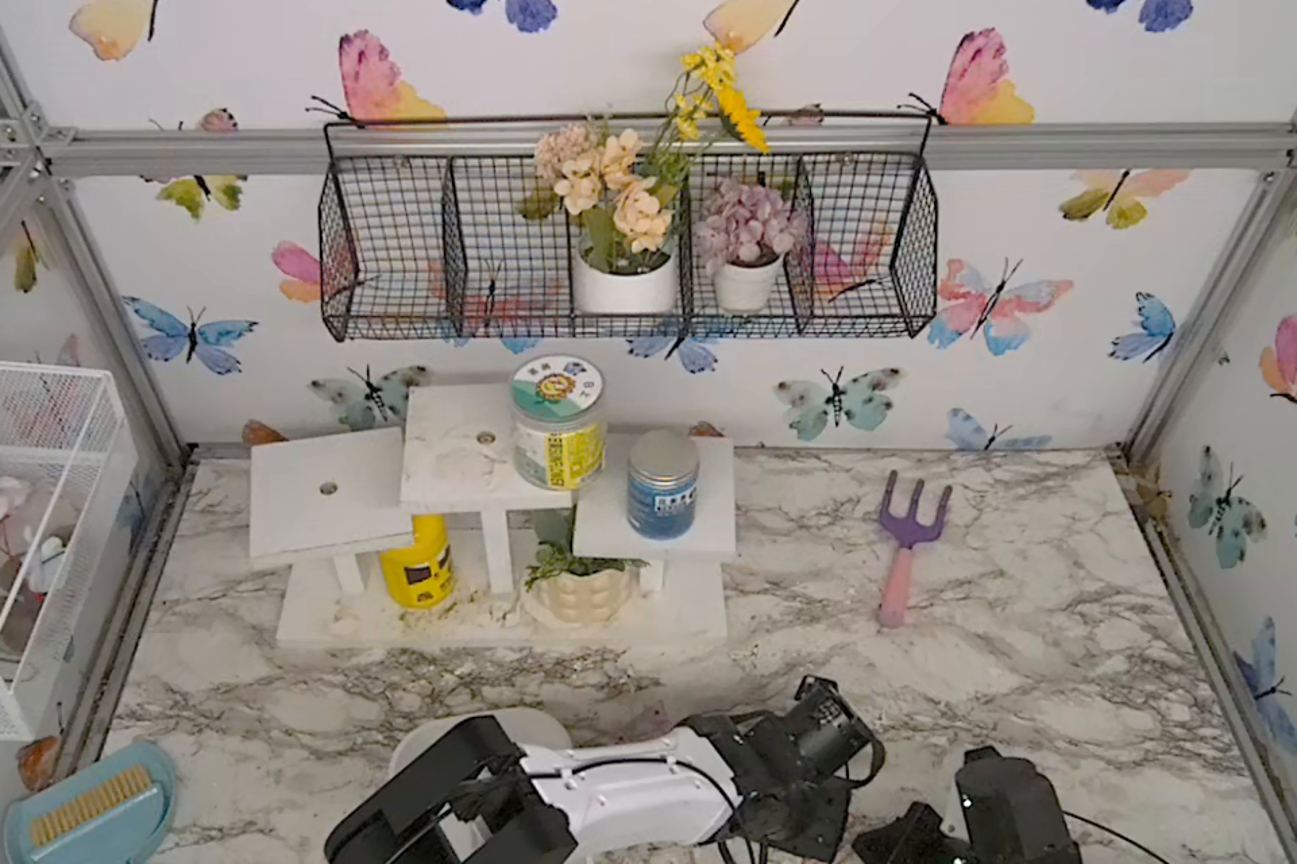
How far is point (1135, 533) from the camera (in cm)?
116.1
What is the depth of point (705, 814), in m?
0.652
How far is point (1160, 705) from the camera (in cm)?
101.6
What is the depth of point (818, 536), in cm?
115.7
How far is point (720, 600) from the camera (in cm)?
108.3
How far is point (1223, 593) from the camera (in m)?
1.159
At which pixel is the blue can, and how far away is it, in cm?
(663, 465), 89.8 cm
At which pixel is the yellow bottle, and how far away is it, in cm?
(421, 574), 101.4 cm
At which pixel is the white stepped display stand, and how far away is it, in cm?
(421, 527), 97.9 cm
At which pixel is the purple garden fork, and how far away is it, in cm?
(910, 529), 116.4 cm
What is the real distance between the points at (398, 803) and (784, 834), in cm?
37.5
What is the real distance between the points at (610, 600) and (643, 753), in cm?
40.4
